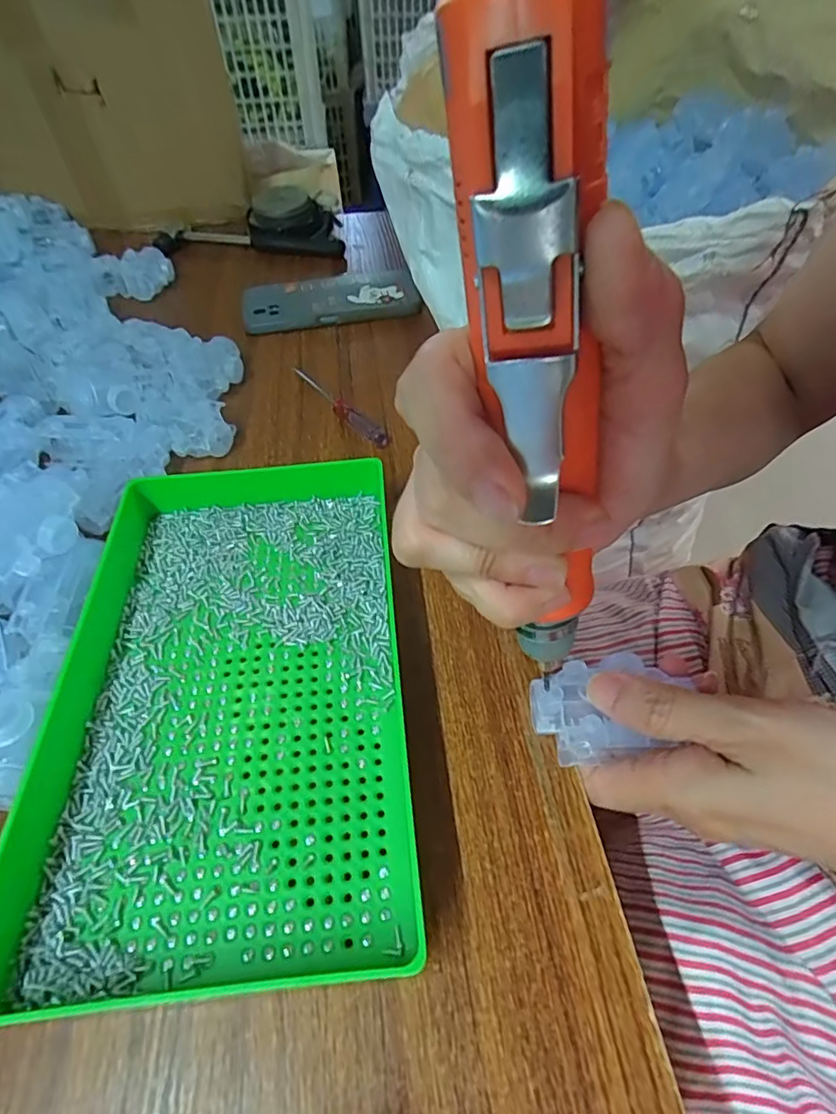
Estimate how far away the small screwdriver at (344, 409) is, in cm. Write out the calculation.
Edge pixels: (293, 371), (388, 444)
Actual size across the view ~ 9.2 cm
Apparent size = sqrt((388 - 293)**2 + (444 - 371)**2) = 120 px
Focal length ~ 540 px
Distance = focal length * actual size / apparent size = 540 * 9.2 / 120 = 41.4 cm
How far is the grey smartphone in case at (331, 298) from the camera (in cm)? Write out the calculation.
Edge pixels: (241, 312), (417, 290)
Actual size across the view ~ 17.3 cm
Apparent size = sqrt((417 - 241)**2 + (312 - 290)**2) = 177 px
Distance = focal length * actual size / apparent size = 540 * 17.3 / 177 = 52.8 cm
